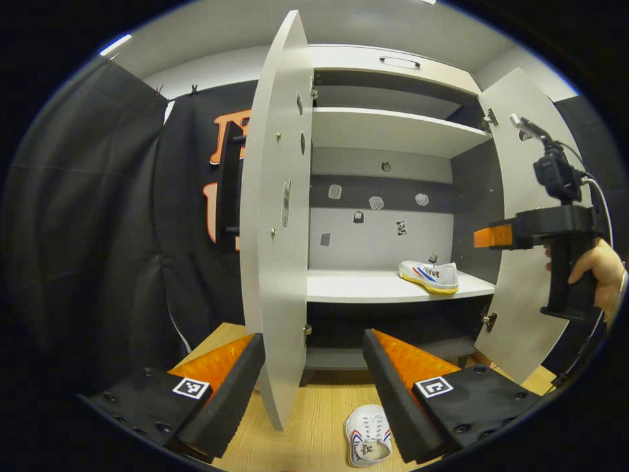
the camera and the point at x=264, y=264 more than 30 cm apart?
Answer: nope
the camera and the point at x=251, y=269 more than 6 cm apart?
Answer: yep
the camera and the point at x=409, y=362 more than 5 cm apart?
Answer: yep
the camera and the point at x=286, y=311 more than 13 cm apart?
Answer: yep
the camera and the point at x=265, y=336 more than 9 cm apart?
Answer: yep
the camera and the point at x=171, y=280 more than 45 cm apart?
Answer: yep
